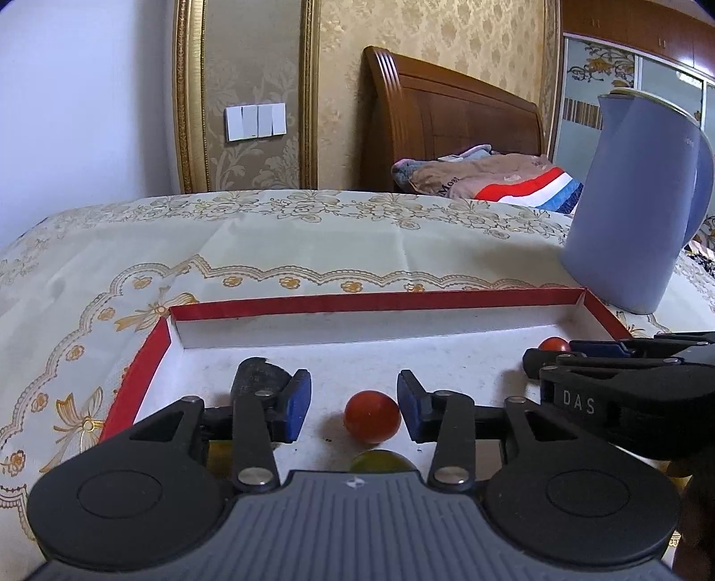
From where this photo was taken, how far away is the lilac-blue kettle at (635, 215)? 24.3 centimeters
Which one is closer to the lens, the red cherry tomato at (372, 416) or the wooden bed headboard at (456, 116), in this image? the red cherry tomato
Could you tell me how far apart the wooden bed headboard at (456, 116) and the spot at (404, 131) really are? 40.4 centimeters
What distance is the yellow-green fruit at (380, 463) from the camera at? 12.2 centimeters
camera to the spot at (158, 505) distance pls 4.5 centimeters
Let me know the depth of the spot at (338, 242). 35.6 centimeters
